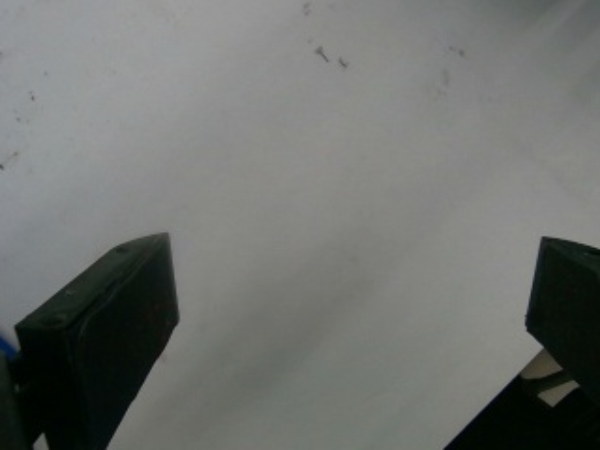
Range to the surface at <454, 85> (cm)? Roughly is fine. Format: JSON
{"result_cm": 20}
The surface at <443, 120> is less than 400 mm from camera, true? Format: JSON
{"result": true}
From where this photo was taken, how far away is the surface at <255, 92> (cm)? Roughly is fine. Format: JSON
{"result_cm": 19}
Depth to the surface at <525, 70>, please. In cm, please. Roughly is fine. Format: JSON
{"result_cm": 20}
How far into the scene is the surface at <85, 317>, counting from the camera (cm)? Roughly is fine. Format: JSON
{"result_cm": 6}
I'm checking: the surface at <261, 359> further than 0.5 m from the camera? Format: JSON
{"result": false}
